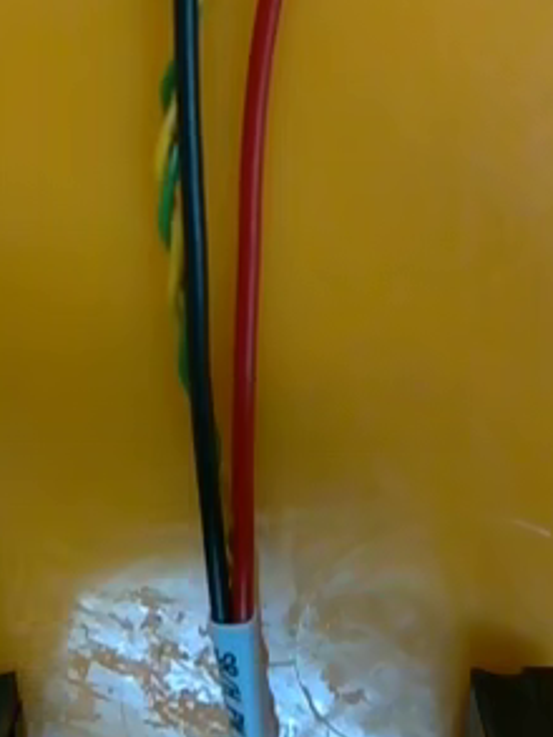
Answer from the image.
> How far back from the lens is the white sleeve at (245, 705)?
Around 104 millimeters
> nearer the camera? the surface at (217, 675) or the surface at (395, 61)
The surface at (395, 61)
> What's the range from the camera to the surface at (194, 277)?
Around 83 millimeters
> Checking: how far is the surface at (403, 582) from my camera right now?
Around 101 millimeters
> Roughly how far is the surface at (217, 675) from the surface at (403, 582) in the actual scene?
Around 21 millimeters
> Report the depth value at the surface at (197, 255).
Around 83 millimeters
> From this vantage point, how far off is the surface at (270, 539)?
Around 98 millimeters
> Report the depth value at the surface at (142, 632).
Around 102 millimeters
